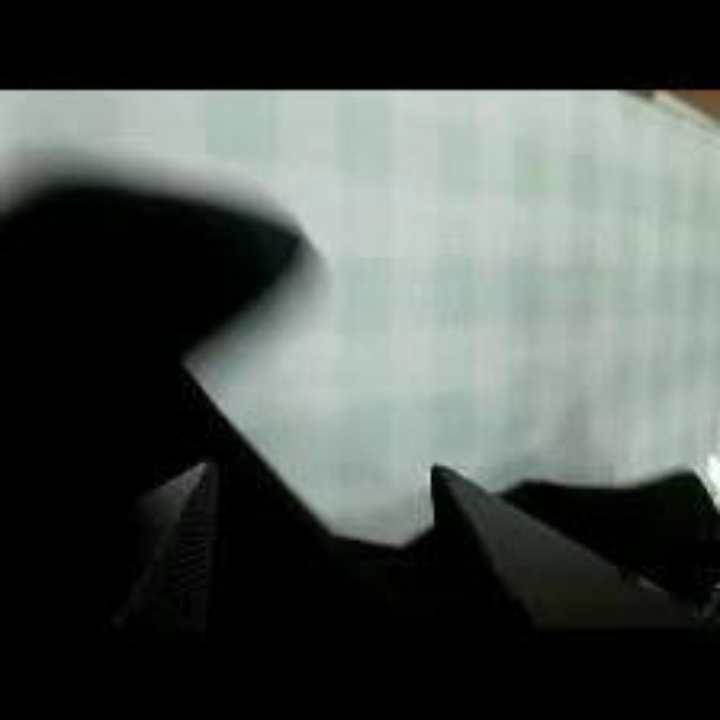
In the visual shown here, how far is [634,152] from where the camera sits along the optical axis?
59.4 cm

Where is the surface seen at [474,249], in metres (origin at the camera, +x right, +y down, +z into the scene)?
(0.081, -0.072, 0.450)

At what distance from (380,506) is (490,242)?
17.3 centimetres

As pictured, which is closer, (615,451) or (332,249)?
(332,249)

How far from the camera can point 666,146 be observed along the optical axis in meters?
0.637

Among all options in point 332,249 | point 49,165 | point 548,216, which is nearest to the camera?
point 49,165

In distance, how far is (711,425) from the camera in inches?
28.93

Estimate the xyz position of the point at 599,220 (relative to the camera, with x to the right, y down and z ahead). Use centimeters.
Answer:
(19.0, -11.0, 55.7)

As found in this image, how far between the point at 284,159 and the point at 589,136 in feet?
0.963

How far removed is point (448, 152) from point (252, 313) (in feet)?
0.546

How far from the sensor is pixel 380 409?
0.398 meters

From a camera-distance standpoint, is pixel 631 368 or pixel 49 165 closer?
pixel 49 165

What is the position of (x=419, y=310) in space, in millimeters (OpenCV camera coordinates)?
(45, -34, 417)

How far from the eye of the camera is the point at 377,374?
1.294 ft

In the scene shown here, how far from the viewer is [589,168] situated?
0.545 m

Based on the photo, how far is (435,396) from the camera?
0.429 meters

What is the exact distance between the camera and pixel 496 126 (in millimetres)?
460

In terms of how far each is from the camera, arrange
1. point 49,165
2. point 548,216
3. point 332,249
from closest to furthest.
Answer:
point 49,165, point 332,249, point 548,216

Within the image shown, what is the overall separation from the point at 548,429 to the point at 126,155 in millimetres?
342

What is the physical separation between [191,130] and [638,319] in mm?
429

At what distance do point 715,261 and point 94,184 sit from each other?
0.630 m

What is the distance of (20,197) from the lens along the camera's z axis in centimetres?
25.8
